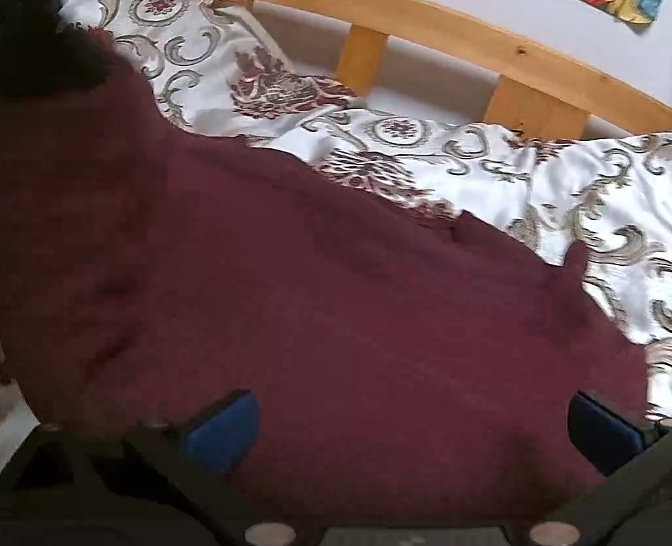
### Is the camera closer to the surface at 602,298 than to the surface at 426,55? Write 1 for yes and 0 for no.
1

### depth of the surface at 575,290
roughly 25.9 cm

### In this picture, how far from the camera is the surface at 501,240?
roughly 30.0 cm

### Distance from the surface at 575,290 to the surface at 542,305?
roughly 2.6 cm

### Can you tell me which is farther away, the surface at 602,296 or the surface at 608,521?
the surface at 602,296

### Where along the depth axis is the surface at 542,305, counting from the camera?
roughly 25.3 cm

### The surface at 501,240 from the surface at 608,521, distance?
roughly 26.3 cm

